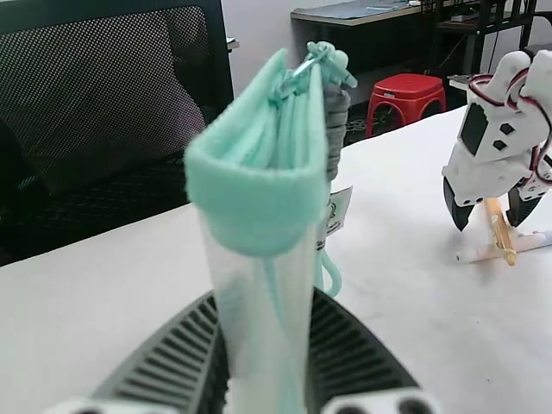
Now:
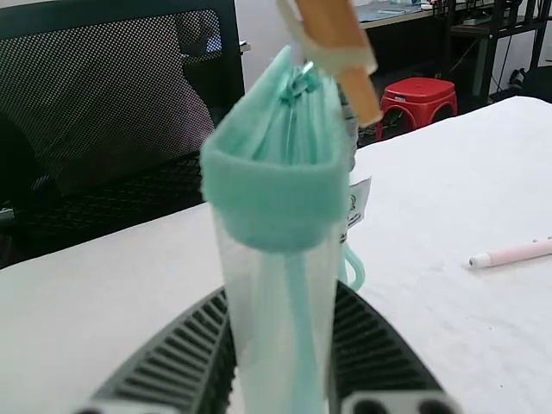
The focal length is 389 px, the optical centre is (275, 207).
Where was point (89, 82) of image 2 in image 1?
[77, 79]
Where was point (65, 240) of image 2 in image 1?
[55, 239]
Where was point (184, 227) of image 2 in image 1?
[175, 225]
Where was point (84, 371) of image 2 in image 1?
[78, 370]
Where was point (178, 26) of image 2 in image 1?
[167, 22]
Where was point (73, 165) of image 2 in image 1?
[62, 163]
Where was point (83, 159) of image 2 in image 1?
[72, 158]
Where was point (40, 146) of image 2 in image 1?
[27, 144]
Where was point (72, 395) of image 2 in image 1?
[65, 394]
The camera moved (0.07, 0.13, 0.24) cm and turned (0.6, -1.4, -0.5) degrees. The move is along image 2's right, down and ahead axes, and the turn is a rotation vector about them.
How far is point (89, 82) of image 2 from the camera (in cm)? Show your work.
Match in image 1: (77, 79)
Lens distortion: small
With the camera's turn undone = (77, 79) rotated by (-0.6, 1.4, 0.5) degrees = (91, 83)
Shift in x = 91 - 89 = 2 px, too small to triangulate
Depth ~ 56.4 cm
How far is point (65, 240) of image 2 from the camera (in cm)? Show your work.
Match in image 1: (55, 239)
Lens distortion: small
With the camera's turn undone = (55, 239) rotated by (-0.6, 1.4, 0.5) degrees = (67, 241)
Shift in x = 67 - 65 = 2 px, too small to triangulate
Depth ~ 66.5 cm
